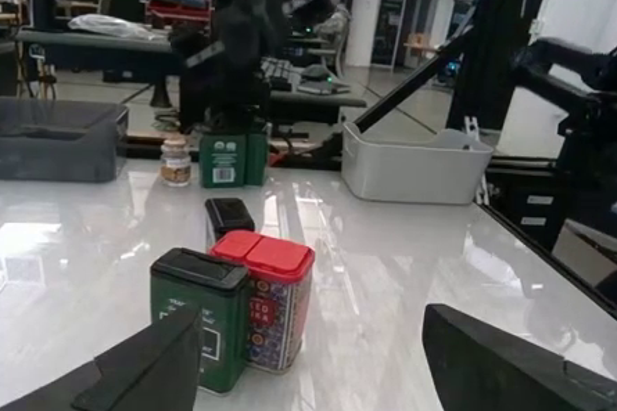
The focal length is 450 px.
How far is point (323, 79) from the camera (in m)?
1.321
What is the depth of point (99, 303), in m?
0.373
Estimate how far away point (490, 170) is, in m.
0.796
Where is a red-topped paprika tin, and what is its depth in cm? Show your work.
Location: (277, 259)
Edges: (249, 361), (264, 236)
Span in pixels = √((264 − 249)² + (361 − 236)²) = 126 px
Actual span ≈ 8.8 cm
Depth = focal length × actual span ÷ span in pixels = 450 × 8.8 ÷ 126 = 31.4 cm
